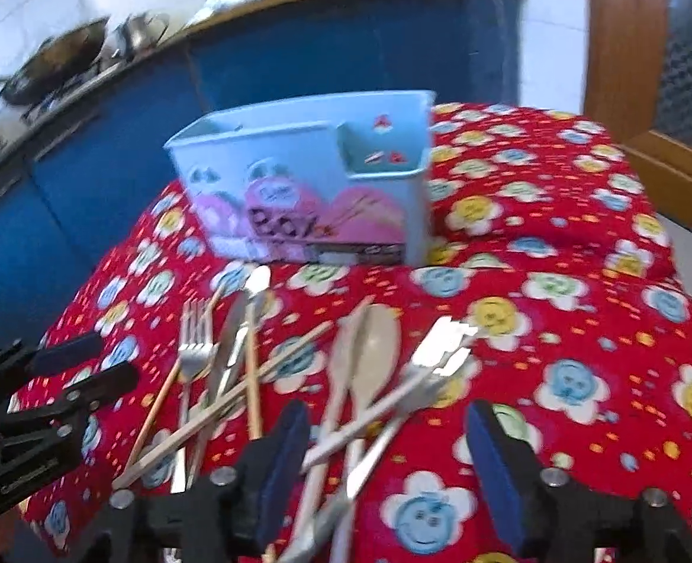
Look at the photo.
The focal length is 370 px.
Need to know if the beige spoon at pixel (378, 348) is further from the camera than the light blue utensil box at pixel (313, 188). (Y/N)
N
